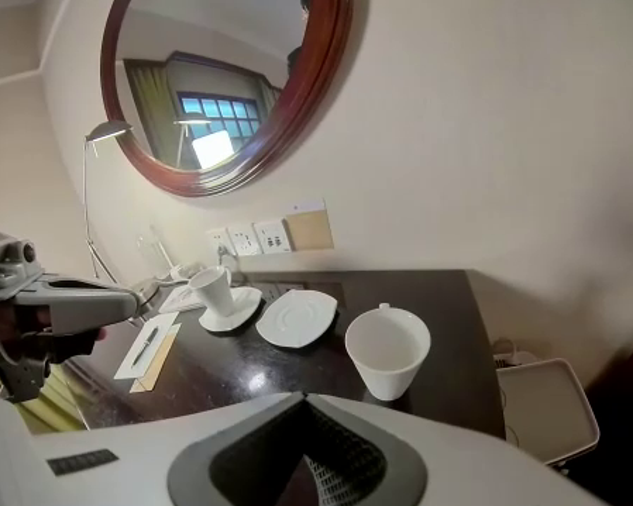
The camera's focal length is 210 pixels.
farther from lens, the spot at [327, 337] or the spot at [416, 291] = The spot at [416, 291]
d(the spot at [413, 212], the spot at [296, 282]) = 0.30 meters
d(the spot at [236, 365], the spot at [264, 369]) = 0.06 meters
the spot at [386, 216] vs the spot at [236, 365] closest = The spot at [236, 365]
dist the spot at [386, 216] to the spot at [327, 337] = 0.26 meters
